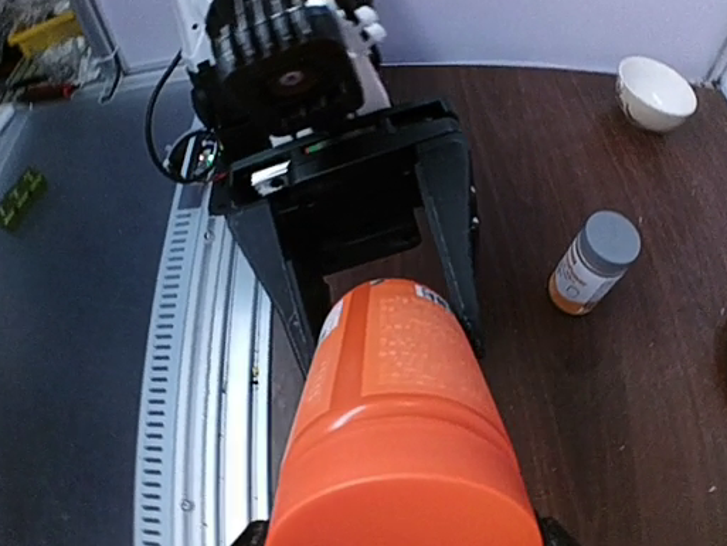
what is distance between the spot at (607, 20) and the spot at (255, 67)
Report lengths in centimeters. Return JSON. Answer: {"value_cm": 71.9}
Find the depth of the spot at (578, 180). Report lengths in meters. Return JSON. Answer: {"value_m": 0.521}
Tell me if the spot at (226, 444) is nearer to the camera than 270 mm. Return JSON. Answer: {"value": false}
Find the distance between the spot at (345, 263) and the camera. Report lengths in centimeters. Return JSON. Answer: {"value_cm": 22.7}
